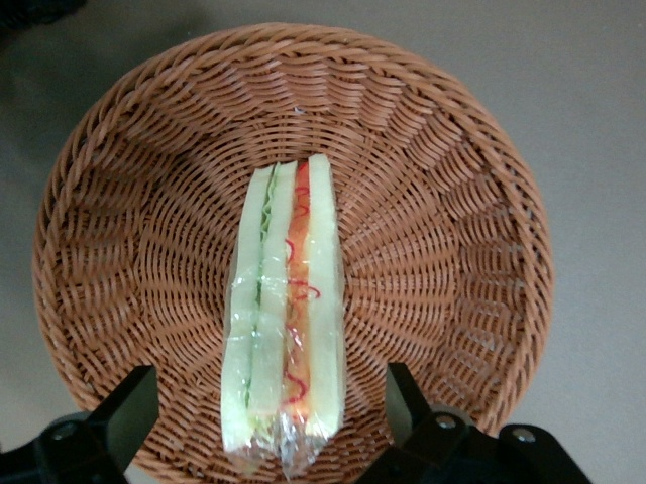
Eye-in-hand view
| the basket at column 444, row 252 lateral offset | Right by 8.9 cm. |
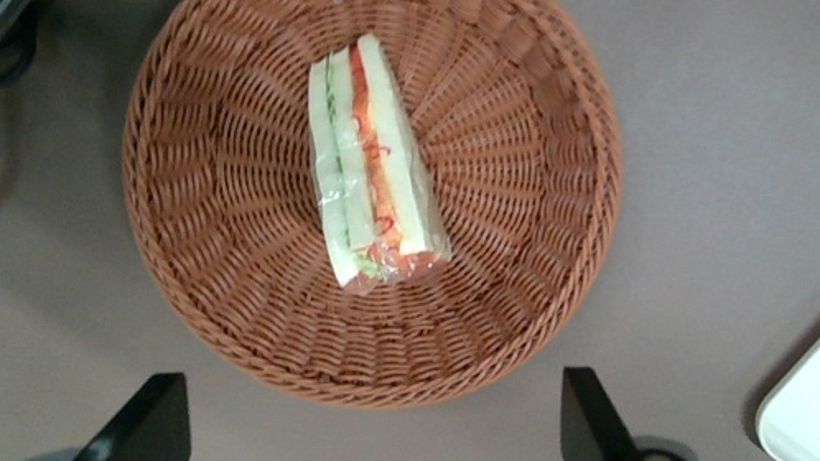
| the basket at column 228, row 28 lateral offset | Left by 12.5 cm. |
